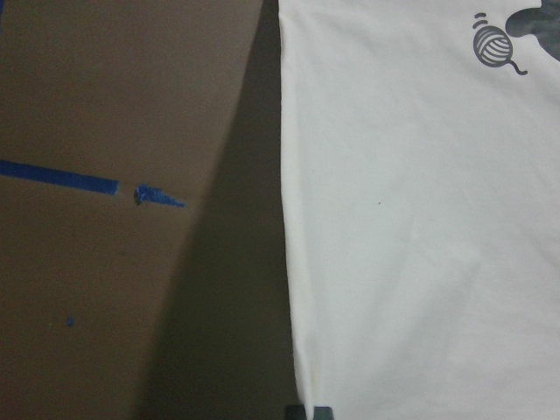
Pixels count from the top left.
The real-world distance between the spot at x=5, y=230 and the spot at x=80, y=239 is approximately 4.6 cm.
The image puts the spot at x=118, y=30 at a depth of 26.5 cm.
Looking through the camera, the spot at x=162, y=86 is about 27.1 cm away.
The depth at the spot at x=445, y=294 is 28.3 cm.
From where the picture was taken, the spot at x=80, y=239 is about 26.9 cm away.
From the viewpoint of this photo, the spot at x=389, y=163 is 28.6 cm away.
